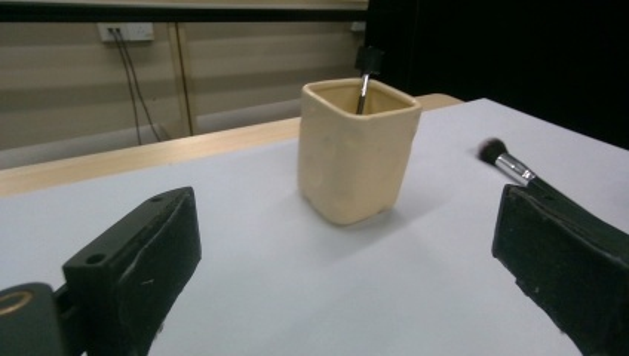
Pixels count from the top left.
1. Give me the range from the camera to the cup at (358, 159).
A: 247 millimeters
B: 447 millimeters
A
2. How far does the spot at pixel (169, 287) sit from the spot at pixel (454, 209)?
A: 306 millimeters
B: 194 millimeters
A
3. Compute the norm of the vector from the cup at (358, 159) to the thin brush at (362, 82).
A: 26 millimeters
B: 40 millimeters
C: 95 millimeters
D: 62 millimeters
C
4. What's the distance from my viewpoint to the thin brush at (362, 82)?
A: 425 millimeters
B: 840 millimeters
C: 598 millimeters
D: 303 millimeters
D
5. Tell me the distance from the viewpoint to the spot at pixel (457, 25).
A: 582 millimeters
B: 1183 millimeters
B
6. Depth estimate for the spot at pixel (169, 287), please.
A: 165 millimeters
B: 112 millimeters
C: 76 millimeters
C
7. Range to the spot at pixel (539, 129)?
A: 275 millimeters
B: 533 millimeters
B
